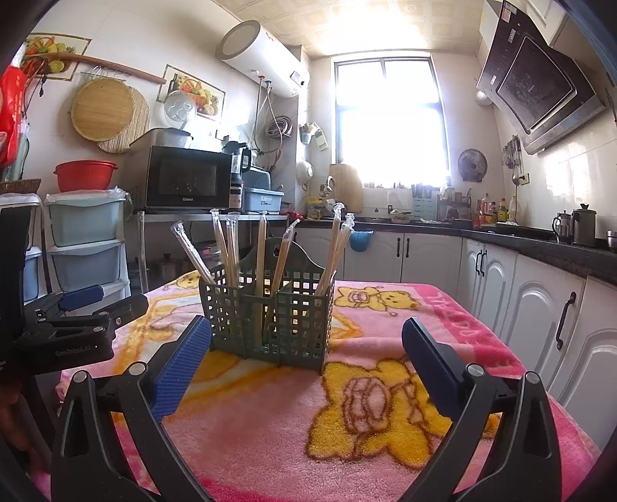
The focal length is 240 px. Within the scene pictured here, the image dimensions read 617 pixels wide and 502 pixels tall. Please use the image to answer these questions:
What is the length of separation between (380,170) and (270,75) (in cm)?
132.7

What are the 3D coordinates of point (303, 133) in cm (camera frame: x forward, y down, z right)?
(203.4, -113.2, -2.4)

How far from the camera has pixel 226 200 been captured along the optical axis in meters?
1.01

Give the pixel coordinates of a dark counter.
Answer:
[540,245]

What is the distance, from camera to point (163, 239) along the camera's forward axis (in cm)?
119.1

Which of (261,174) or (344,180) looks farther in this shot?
(344,180)

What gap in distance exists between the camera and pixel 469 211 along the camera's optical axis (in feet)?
5.28

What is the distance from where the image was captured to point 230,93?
150.2 centimetres

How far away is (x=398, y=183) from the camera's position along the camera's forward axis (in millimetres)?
1987

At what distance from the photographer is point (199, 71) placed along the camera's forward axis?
1177mm

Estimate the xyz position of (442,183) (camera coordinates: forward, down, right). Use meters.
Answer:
(1.806, -0.635, 1.223)

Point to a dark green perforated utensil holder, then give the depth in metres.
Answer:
[270, 313], 0.287 metres

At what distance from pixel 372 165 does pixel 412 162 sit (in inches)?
15.80

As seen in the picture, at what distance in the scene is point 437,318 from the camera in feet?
1.39

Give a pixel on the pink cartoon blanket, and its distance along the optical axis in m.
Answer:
[366,406], 0.211 m

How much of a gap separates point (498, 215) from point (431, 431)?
1874 millimetres

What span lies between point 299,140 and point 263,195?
85.0 centimetres

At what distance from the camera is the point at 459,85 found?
5.039 ft

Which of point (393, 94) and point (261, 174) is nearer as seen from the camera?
point (261, 174)

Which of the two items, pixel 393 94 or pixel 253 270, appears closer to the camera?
pixel 253 270
